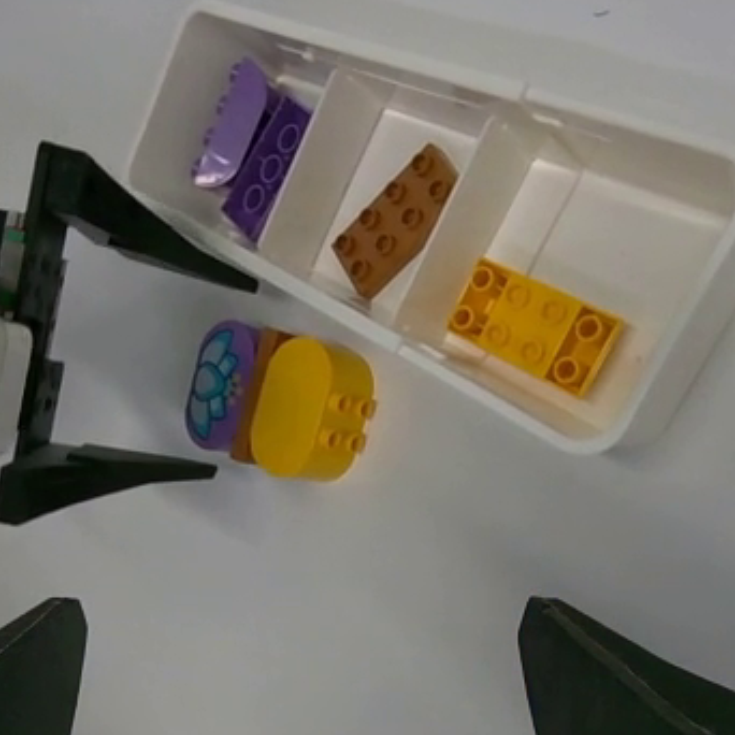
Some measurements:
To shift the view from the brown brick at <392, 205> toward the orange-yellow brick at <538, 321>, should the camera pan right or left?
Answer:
right
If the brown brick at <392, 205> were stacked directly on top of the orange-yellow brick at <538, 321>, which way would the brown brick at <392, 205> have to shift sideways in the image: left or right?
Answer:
right
